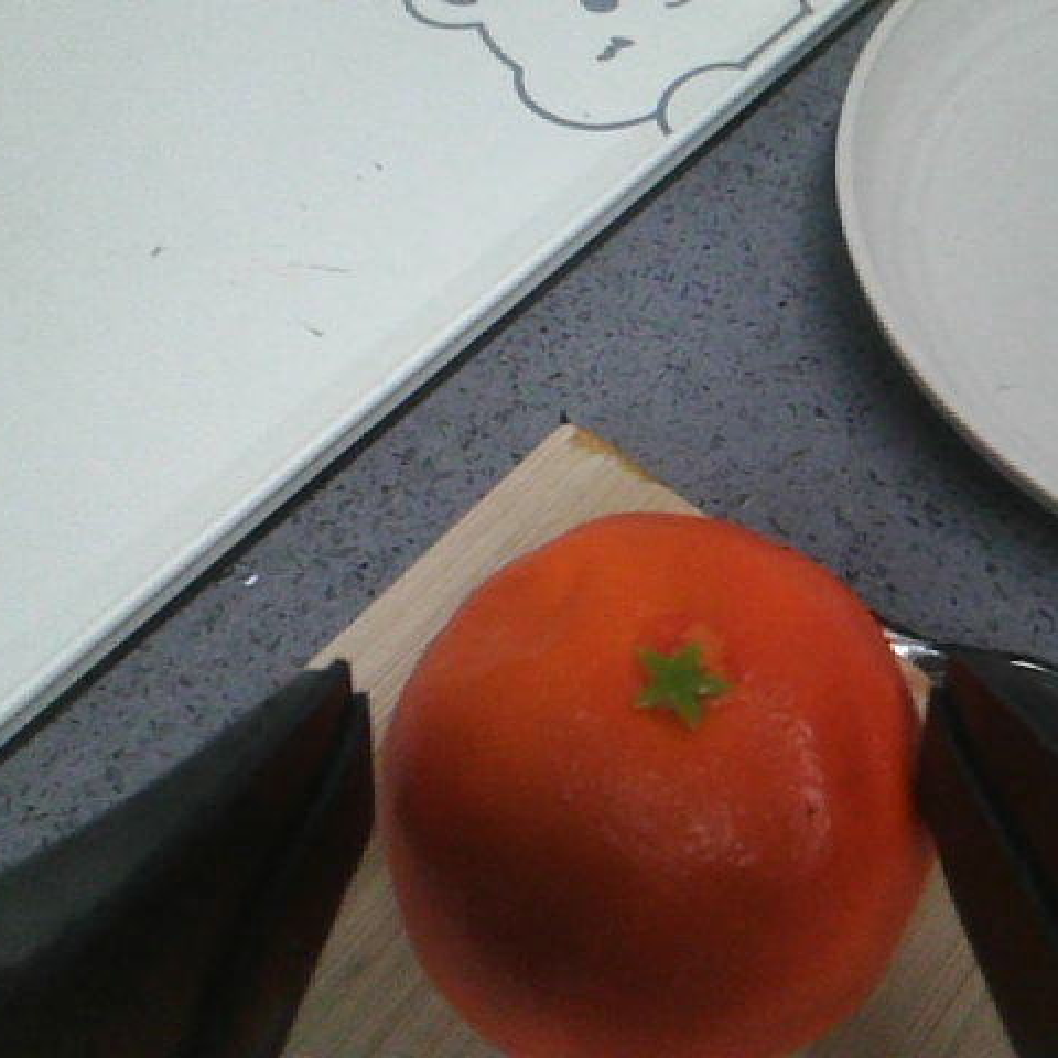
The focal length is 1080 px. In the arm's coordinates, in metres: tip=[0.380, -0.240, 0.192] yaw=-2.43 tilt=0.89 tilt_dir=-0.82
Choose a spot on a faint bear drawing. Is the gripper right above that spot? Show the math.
Faint bear drawing: pixel (598, 65)
Where the gripper would land: (636, 792)
Gap right in the picture ~ -0.014 m
Gap up in the picture ~ 0.192 m
Picture right, in the arm's axes = (cos(yaw), sin(yaw)) = (cos(-2.43), sin(-2.43)) = (-0.757, -0.653)
Picture up, in the arm's axes = (-sin(yaw), cos(yaw)) = (0.653, -0.757)
Move = gap right * picture right + gap up * picture up = -0.014 * (-0.757, -0.653) + 0.192 * (0.653, -0.757) = (0.136, -0.136) m
Target = tip + move = (0.380, -0.240) + (0.136, -0.136) = (0.516, -0.376) m
Distance to move = sqrt(0.136**2 + (-0.136)**2) = 0.192 m
Lined up (within 0.02 m)? 0.192 >= 0.02, so no
